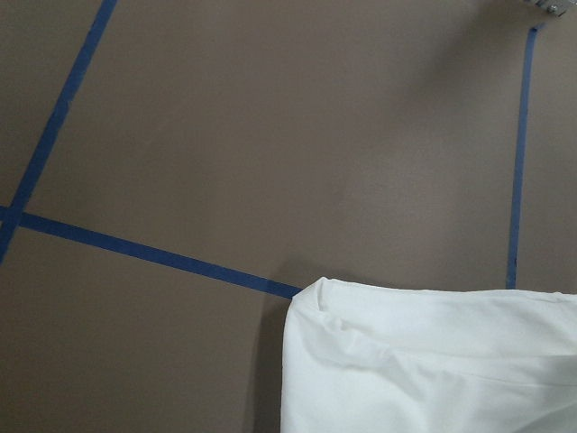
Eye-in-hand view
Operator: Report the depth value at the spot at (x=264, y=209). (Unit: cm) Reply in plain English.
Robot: Somewhere near 33.0 cm.
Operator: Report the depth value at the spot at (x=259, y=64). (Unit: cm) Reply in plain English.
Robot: Somewhere near 35.7 cm.
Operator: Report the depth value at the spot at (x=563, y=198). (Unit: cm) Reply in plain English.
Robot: Somewhere near 41.1 cm.
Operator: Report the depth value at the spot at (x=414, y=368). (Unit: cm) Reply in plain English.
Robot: Somewhere near 32.8 cm.
